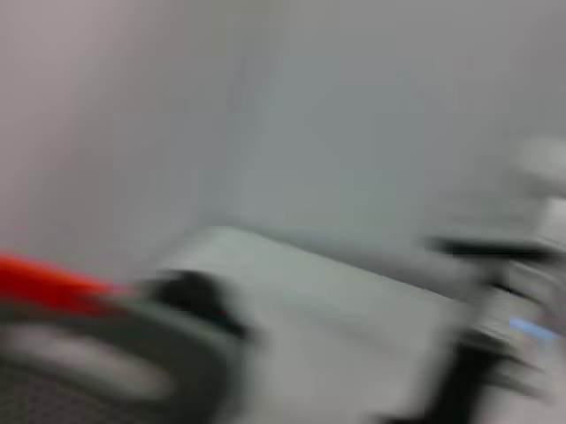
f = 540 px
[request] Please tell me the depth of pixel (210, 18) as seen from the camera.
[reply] Roughly 0.578 metres from the viewpoint.
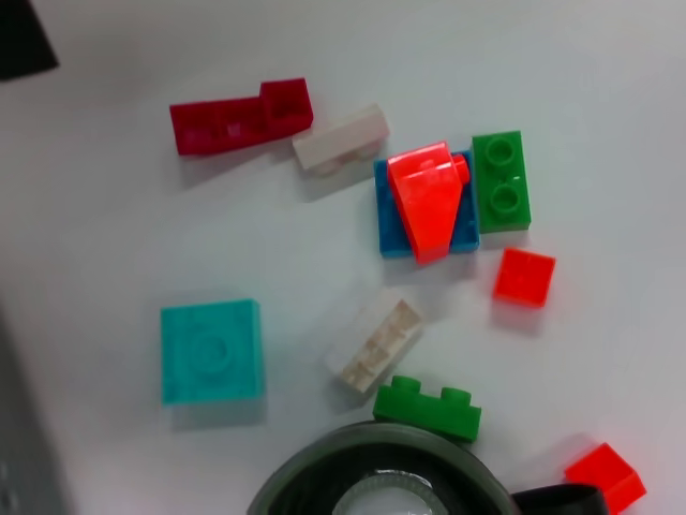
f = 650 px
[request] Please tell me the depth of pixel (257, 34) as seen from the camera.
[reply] Roughly 0.241 metres from the viewpoint.
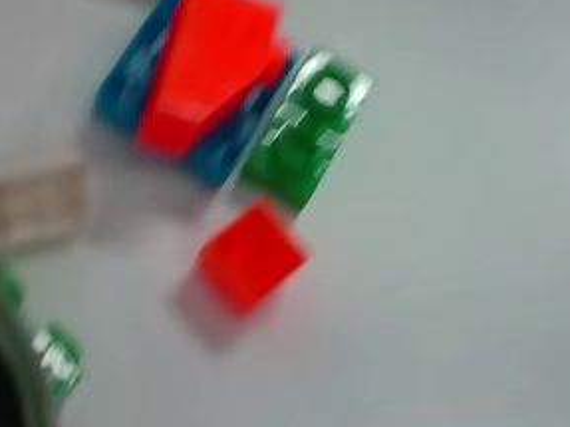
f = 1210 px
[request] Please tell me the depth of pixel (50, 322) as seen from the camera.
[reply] Roughly 0.233 metres from the viewpoint.
